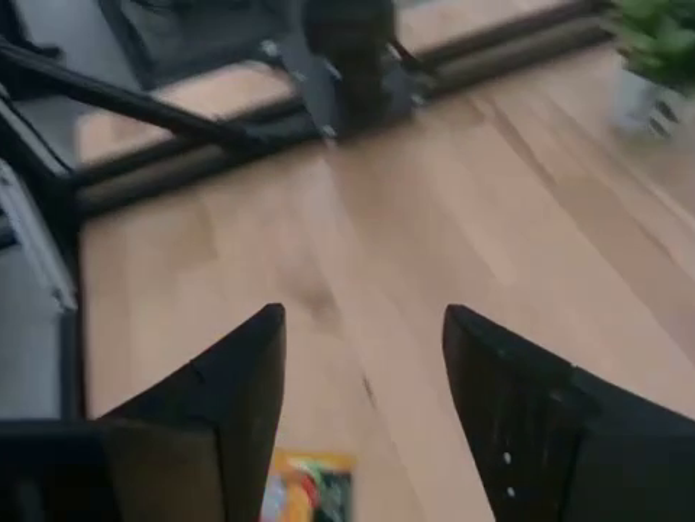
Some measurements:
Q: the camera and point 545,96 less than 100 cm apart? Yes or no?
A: yes
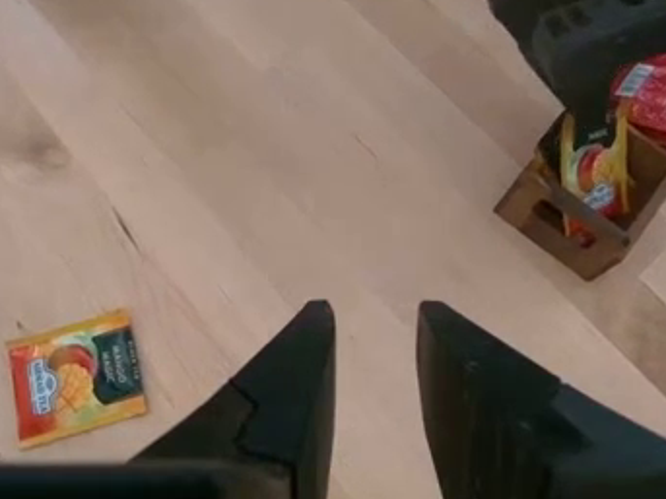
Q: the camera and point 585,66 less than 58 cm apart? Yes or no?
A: yes
